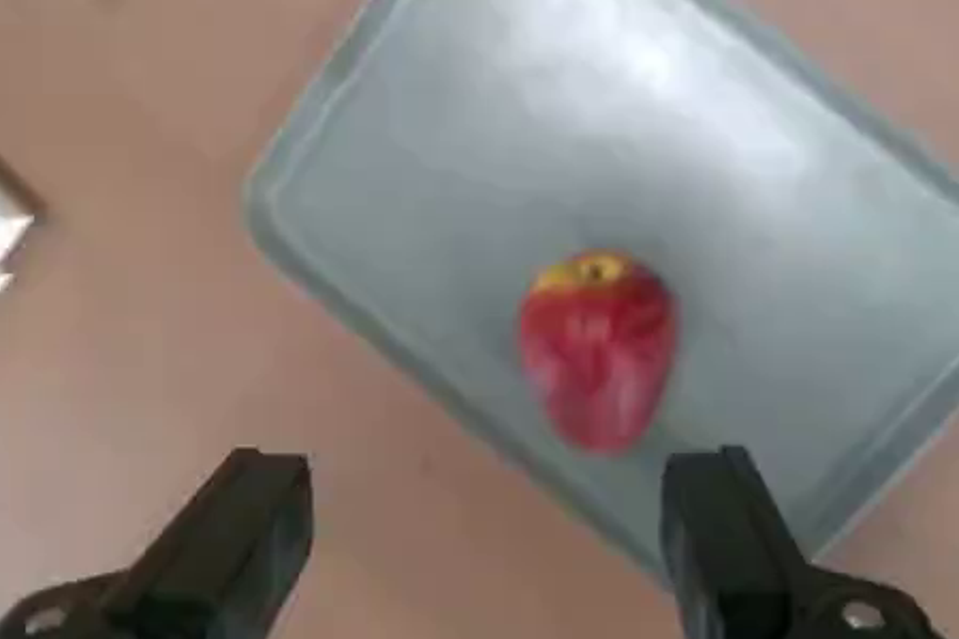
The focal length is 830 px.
Does the width of the small dark-red apple located at [596, 345] exceed 4 cm?

Yes

check: width of the flat dark gray tray located at [795, 176] < 10 cm?

No

Guess the length of the flat dark gray tray located at [795, 176]. Reply in plain English.

Roughly 35.6 cm at its longest.

Report the point-to-point distance between the flat dark gray tray located at [795, 176] and the small dark-red apple located at [596, 345]. Reply in plain English.

It's about 13.0 cm.

